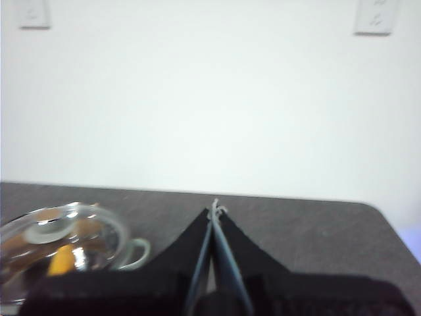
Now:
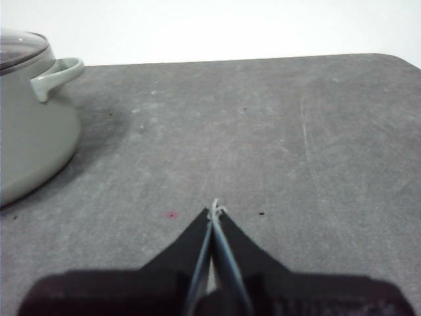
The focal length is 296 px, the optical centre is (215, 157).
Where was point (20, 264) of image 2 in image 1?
out of view
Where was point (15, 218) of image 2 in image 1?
out of view
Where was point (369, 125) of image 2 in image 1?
hidden
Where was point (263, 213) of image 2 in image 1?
out of view
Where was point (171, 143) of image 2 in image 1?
hidden
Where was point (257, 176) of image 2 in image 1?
out of view
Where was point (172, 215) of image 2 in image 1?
out of view
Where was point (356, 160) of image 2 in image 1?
out of view
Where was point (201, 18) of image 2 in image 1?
[228, 166]
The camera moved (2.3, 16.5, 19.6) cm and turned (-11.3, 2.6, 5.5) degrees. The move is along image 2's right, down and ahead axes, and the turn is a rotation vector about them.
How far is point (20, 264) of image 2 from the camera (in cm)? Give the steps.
Same point in image 1: out of view, so can't triangulate
Estimated depth: about 25.3 cm
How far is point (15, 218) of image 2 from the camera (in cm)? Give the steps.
Same point in image 1: out of view, so can't triangulate
Estimated depth: about 30.0 cm
